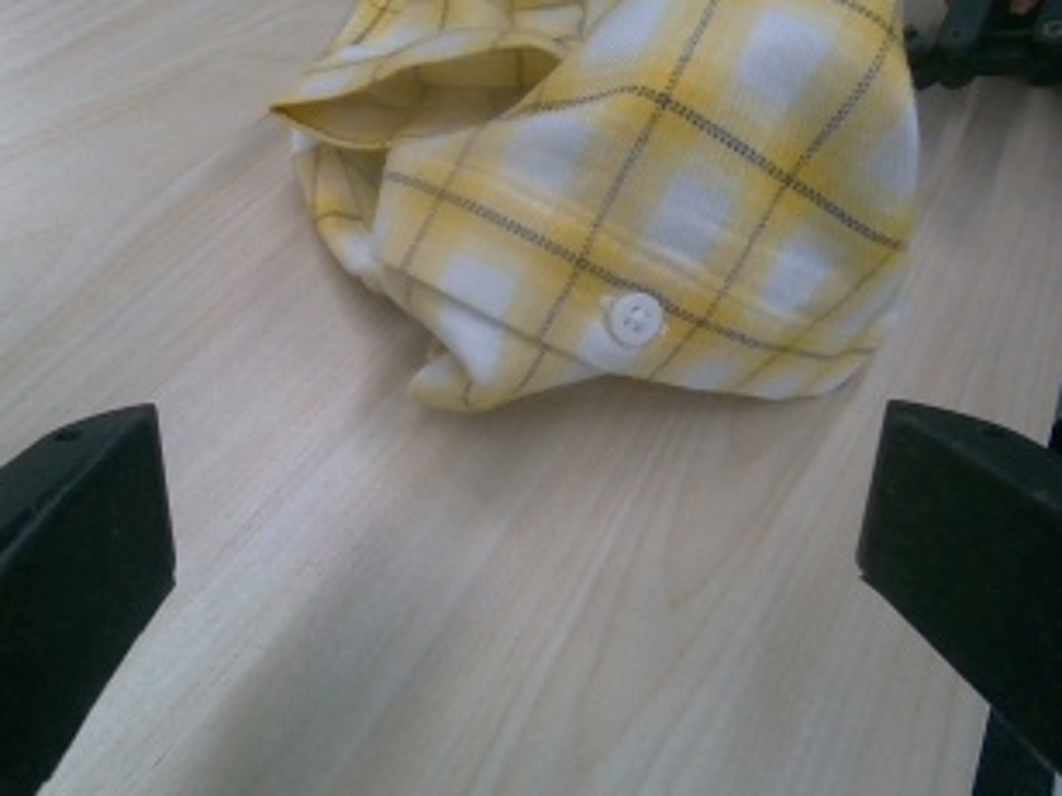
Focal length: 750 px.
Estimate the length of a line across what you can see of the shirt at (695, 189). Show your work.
Physical span ≈ 13.6 cm
Edge pixels: (305, 189), (915, 189)
Span in pixels = 915 − 305 = 610 px
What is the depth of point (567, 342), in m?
0.14
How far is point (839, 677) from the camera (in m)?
0.16
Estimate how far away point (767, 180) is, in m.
0.13
